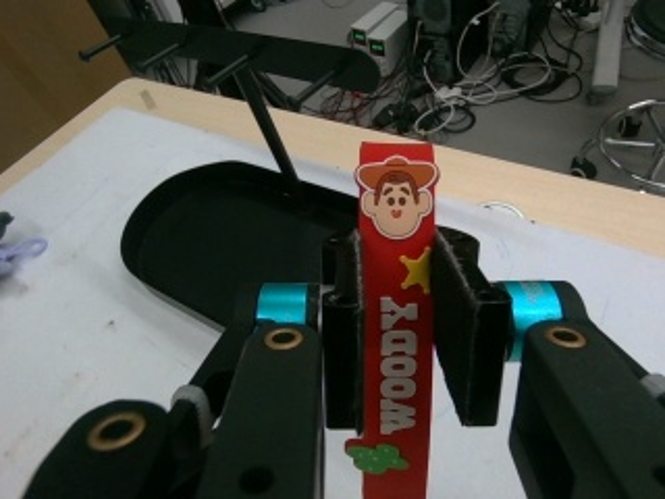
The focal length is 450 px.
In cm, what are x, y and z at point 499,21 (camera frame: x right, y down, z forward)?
(56.0, -76.1, 148.1)

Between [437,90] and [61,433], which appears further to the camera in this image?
[437,90]

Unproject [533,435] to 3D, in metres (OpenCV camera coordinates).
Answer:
(0.032, 0.030, 0.071)

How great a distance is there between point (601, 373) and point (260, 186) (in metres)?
0.428

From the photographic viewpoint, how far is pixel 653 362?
0.288m

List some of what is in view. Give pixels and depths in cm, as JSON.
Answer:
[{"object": "red Woody strap", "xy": [393, 344], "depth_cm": 10.1}]

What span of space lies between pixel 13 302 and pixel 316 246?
310mm

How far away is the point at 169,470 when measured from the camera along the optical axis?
0.058 m

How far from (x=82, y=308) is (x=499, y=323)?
44.3 centimetres

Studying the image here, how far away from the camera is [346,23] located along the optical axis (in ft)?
6.633

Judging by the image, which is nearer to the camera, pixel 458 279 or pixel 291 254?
pixel 458 279

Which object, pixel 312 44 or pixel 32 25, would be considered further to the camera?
pixel 32 25

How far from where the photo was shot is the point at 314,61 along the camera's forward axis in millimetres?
249

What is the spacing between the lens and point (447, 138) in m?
1.395

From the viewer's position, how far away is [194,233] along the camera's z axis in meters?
0.455

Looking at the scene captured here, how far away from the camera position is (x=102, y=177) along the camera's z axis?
556 millimetres

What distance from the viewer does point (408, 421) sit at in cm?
10.8

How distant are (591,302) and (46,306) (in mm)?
479
